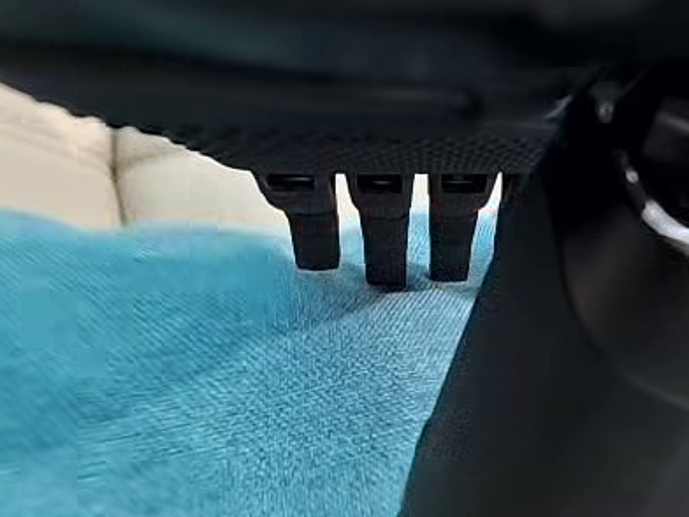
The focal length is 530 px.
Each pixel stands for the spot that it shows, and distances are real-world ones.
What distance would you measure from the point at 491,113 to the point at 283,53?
2.8 cm

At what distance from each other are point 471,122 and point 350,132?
1.7cm

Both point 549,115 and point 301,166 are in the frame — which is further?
point 301,166

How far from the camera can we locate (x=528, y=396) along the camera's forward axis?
0.230ft

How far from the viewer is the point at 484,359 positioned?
3.12 inches

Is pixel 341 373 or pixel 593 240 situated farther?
pixel 341 373

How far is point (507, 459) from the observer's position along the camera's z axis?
0.244 ft

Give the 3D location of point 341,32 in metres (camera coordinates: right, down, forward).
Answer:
(0.000, -0.025, 0.059)

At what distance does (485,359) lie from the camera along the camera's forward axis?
7.9cm

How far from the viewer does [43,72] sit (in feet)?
0.230

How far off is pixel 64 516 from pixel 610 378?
13.2cm

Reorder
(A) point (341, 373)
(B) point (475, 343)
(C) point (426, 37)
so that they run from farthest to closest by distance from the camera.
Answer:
1. (A) point (341, 373)
2. (B) point (475, 343)
3. (C) point (426, 37)

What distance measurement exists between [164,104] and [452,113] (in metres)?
0.037

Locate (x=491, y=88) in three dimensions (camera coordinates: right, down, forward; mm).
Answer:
(18, -21, 63)

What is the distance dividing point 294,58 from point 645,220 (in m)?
0.045

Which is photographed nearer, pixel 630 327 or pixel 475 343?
pixel 630 327

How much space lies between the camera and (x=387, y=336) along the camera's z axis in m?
0.155

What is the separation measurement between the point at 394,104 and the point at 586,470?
53 mm

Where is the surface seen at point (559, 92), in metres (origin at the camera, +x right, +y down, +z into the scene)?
(0.027, -0.021, 0.064)

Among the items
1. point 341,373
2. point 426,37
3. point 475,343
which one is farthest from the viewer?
point 341,373

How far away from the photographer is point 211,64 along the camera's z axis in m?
0.067

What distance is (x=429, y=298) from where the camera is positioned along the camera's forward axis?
164 millimetres

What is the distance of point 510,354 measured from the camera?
7.3 centimetres
